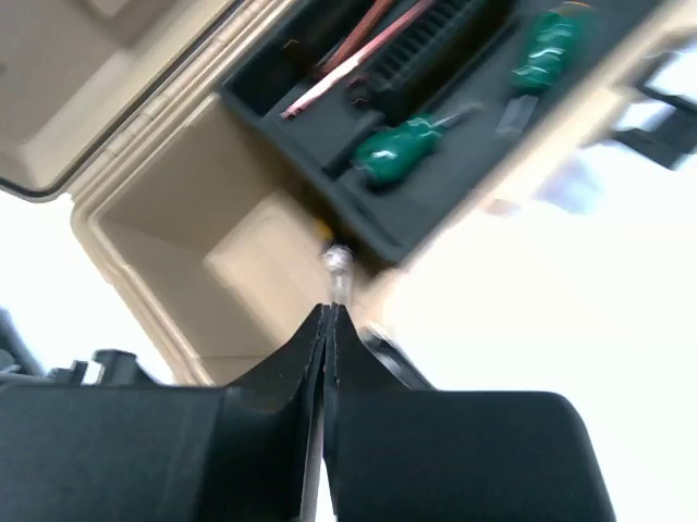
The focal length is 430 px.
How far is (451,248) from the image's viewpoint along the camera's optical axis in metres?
0.253

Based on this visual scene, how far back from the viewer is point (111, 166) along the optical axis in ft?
1.068

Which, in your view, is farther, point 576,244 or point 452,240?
point 576,244

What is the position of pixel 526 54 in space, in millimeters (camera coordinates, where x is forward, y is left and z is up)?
(287, -121, 145)

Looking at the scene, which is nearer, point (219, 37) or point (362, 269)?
point (219, 37)

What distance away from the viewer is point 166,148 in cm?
33.5

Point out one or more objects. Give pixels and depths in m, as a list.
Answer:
- open toolbox (163, 250): 0.393 m

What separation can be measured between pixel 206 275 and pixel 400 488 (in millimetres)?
428

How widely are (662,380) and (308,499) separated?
1.322 feet

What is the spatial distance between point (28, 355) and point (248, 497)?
613 millimetres

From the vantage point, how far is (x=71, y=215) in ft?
1.073

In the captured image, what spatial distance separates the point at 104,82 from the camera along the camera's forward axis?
0.315m

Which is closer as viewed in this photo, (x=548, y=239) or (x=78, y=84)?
(x=78, y=84)

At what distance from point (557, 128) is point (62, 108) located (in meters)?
0.343

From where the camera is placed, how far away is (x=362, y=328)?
25.6 centimetres

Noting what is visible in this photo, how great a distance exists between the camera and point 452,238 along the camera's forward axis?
0.253 meters

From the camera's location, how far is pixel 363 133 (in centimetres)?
30.7

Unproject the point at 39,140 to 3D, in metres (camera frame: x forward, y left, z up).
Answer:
(0.314, 0.230, 0.094)
